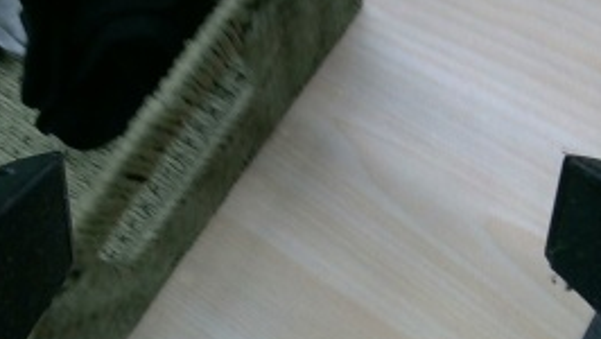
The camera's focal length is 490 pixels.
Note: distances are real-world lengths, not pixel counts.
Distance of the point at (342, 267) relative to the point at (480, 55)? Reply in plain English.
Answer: 5.0 inches or so.
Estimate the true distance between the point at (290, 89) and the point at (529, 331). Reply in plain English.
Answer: That's roughly 6.0 inches.
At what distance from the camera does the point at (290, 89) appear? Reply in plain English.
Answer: Approximately 9.0 inches.
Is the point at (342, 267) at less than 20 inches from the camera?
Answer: Yep.
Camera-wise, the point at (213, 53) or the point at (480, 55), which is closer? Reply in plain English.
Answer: The point at (213, 53), by the look of it.
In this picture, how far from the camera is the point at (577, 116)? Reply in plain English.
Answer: It's roughly 9.6 inches from the lens.
